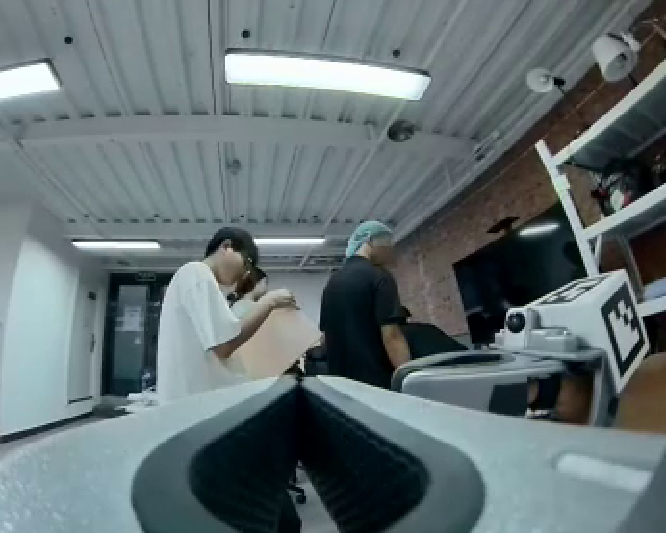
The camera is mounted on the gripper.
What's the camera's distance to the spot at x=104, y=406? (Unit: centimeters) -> 369.4 centimeters
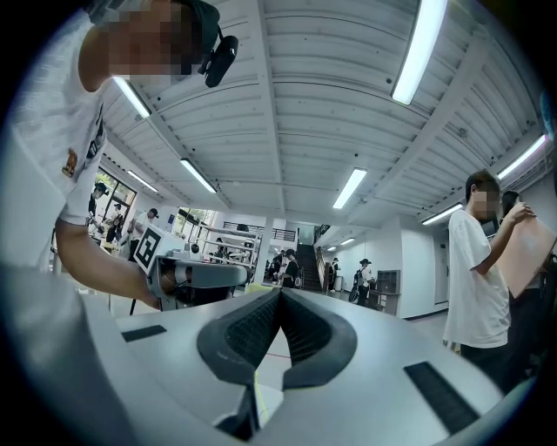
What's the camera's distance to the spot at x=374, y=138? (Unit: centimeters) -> 143.2 centimeters
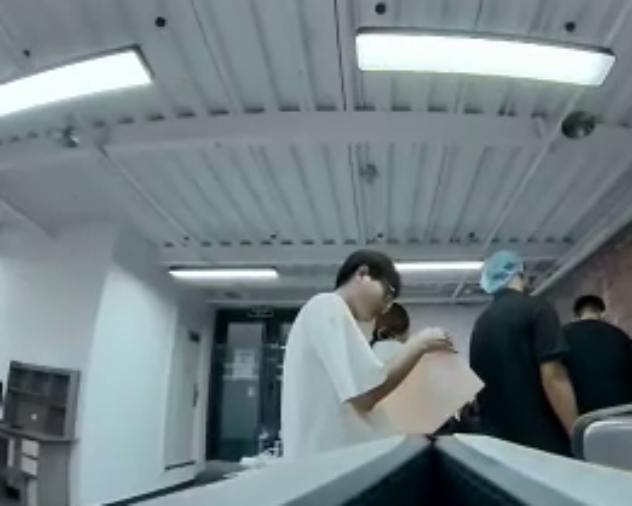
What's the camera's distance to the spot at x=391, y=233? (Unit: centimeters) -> 383.1 centimeters
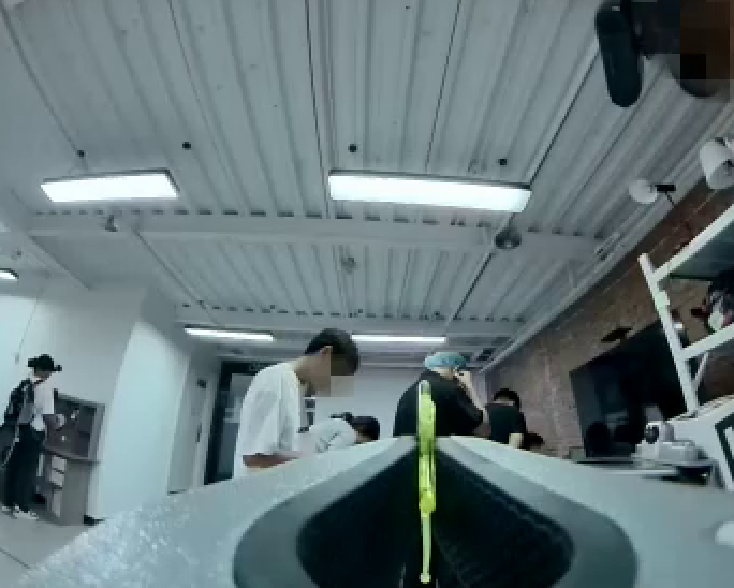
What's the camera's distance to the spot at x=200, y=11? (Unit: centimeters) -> 126.1 centimeters
